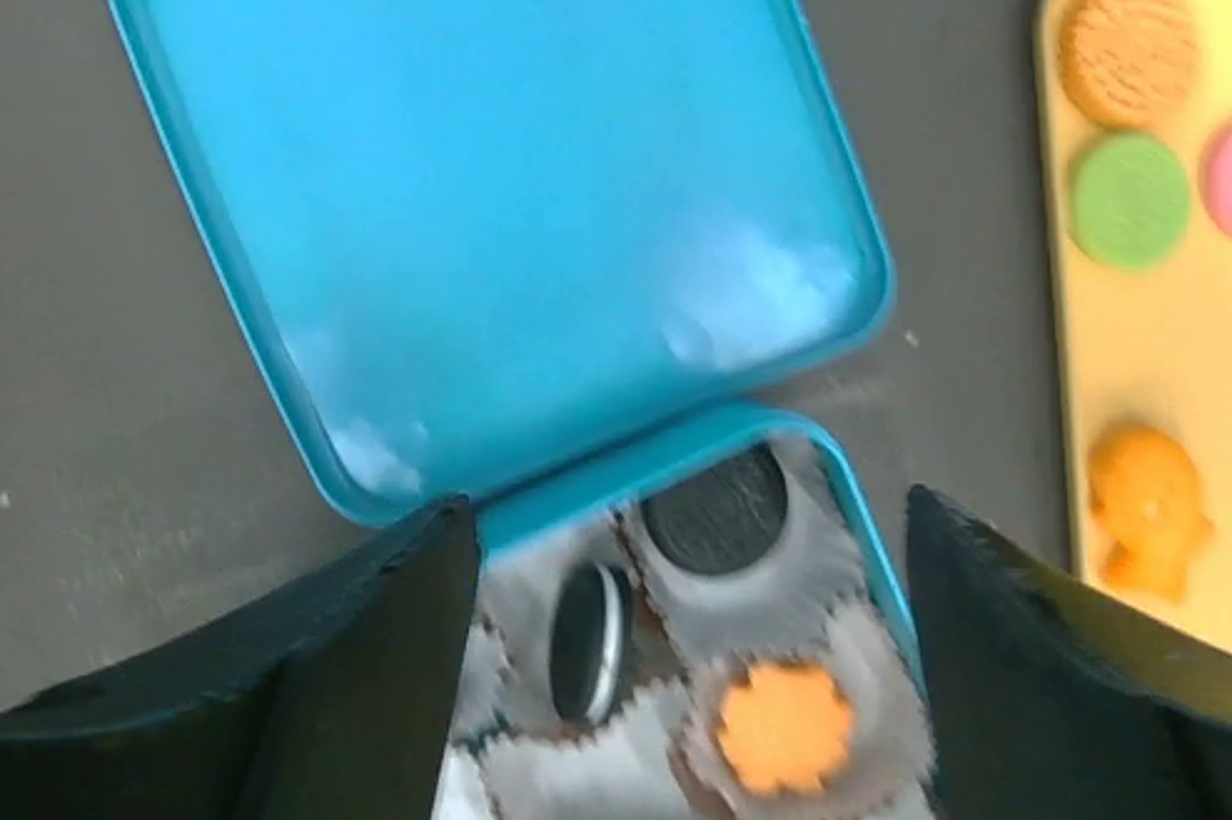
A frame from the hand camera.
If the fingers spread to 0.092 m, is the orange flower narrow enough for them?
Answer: Yes
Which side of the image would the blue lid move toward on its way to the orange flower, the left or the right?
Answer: right
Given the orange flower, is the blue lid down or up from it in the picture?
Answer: up
